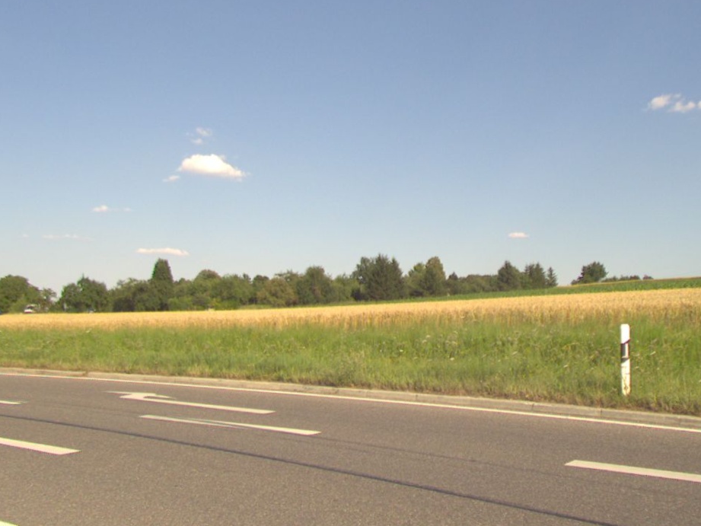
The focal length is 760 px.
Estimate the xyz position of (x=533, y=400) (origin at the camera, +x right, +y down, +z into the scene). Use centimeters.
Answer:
(250, 181, 1013)

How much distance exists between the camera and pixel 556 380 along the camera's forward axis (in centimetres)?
1077

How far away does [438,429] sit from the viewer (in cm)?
880

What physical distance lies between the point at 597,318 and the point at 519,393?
9794 mm

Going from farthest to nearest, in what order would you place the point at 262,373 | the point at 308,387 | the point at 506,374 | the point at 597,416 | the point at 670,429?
the point at 262,373
the point at 308,387
the point at 506,374
the point at 597,416
the point at 670,429

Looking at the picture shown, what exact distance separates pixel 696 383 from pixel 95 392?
10.4 metres

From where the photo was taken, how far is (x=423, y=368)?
41.9ft

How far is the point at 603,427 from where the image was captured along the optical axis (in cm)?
863

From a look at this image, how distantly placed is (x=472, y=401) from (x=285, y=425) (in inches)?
110

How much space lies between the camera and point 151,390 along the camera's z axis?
1425 centimetres

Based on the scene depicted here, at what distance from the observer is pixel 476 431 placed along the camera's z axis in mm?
8580

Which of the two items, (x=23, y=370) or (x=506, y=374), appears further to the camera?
(x=23, y=370)

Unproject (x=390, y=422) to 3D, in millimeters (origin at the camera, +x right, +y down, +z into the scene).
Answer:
(520, 1966, 9567)

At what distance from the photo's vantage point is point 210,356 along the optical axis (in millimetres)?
16354

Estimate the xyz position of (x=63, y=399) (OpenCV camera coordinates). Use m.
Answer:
(-5.00, 2.32, 13.33)

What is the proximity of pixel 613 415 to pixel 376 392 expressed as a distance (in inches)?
157

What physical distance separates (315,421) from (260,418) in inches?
33.2

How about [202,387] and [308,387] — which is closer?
[308,387]

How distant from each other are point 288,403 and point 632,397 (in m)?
5.03

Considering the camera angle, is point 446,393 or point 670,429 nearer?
point 670,429

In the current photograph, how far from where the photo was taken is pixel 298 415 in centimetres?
1035

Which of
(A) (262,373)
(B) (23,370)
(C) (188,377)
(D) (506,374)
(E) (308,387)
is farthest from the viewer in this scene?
(B) (23,370)

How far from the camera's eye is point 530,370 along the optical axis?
1118 centimetres
